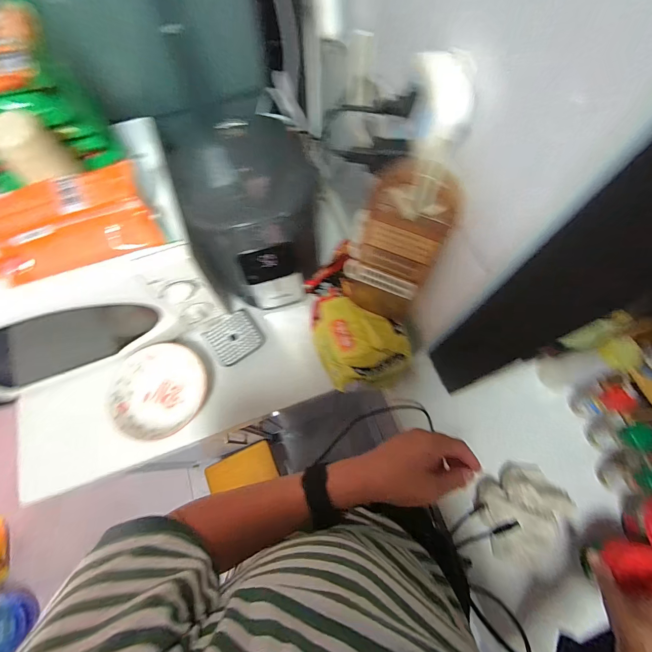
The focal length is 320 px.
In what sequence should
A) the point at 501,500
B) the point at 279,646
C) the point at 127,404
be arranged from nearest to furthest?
the point at 279,646, the point at 501,500, the point at 127,404

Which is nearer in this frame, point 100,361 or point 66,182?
point 66,182

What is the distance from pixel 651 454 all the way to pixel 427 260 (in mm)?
541

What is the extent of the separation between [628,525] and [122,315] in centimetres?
101.7

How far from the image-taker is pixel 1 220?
0.436m

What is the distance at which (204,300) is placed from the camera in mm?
574

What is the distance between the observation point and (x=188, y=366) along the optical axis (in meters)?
0.658

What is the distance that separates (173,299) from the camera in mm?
542

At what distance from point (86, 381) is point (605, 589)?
925 mm

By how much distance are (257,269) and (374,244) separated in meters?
0.183

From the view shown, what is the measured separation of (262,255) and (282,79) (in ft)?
1.098

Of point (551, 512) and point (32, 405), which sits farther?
point (32, 405)

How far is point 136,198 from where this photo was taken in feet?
1.492

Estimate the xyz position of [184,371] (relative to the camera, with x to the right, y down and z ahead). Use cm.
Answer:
(-29.1, 9.4, 66.1)

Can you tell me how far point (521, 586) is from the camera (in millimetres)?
521

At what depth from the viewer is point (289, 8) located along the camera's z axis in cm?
48.8

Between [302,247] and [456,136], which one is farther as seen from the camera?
[302,247]

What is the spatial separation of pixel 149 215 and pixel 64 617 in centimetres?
44.1

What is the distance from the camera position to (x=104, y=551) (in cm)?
21.8

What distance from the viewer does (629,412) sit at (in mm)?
589

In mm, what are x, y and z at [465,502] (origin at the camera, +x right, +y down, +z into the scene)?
(251, 318, 579)

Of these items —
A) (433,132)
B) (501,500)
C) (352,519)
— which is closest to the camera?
(433,132)

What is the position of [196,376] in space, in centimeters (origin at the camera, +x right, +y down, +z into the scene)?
(-26.4, 10.4, 65.7)
